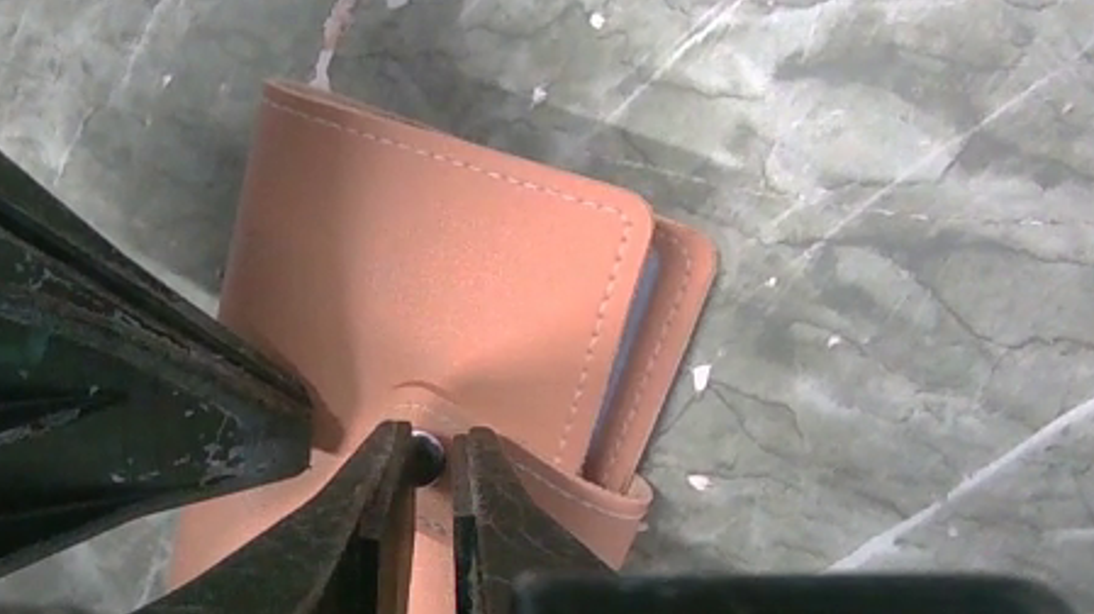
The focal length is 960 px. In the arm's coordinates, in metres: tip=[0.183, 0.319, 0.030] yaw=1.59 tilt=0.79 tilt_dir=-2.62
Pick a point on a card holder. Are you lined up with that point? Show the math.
Card holder: at (444, 281)
Spot straight below the gripper: (507, 402)
Offset right in the image ≈ -0.003 m
Offset up in the image ≈ 0.023 m
Image right, in the arm's axes = (cos(yaw), sin(yaw)) = (cos(1.59), sin(1.59)) = (-0.019, 1.000)
Image up, in the arm's axes = (-sin(yaw), cos(yaw)) = (-1.000, -0.019)
Move = offset right · image right + offset up · image up = -0.003 · (-0.019, 1.000) + 0.023 · (-1.000, -0.019) = (-0.023, -0.003) m
New position = tip + move = (0.183, 0.319) + (-0.023, -0.003) = (0.160, 0.316) m
Distance to move = √((-0.023)² + (-0.003)²) = 0.023 m
Lined up (within 0.02 m)? 0.023 ≥ 0.02, so no
